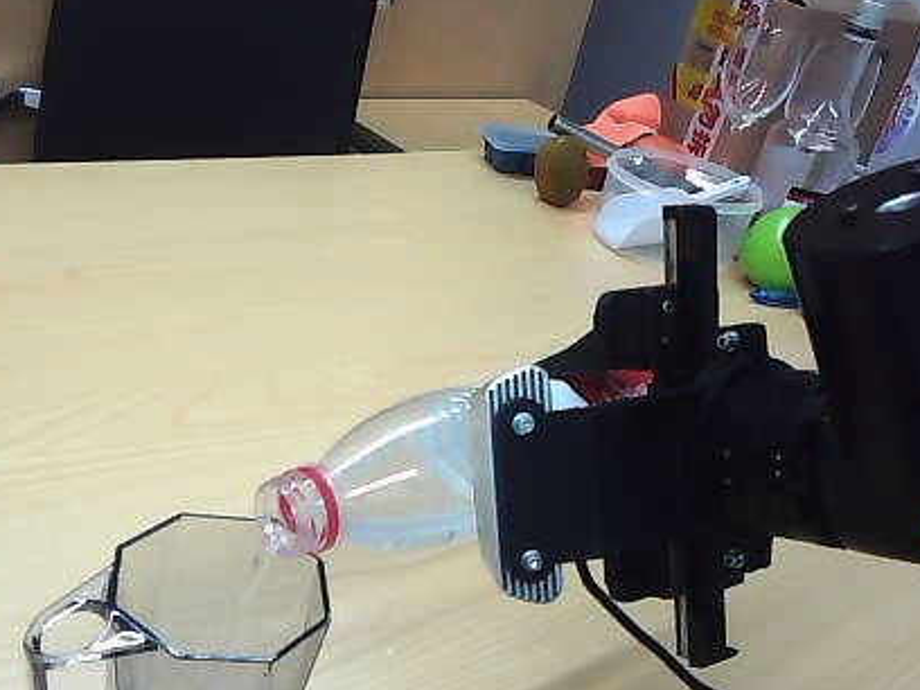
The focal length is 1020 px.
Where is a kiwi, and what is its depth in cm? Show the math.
Position in the image: (571, 163)
Edges: (561, 136), (561, 206)
Size in the image = 206 − 136 = 70 px
True size ≈ 7.1 cm
Depth = focal length × true size / size in the image = 1020 × 7.1 / 70 = 103.5 cm
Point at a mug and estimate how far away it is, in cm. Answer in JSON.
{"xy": [204, 675], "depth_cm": 34.3}
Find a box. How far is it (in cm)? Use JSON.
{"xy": [752, 32], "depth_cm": 112.0}
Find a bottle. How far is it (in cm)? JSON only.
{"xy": [391, 483], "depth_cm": 36.5}
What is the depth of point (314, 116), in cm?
136.8
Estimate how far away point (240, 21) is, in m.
1.34
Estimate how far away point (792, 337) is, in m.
0.91
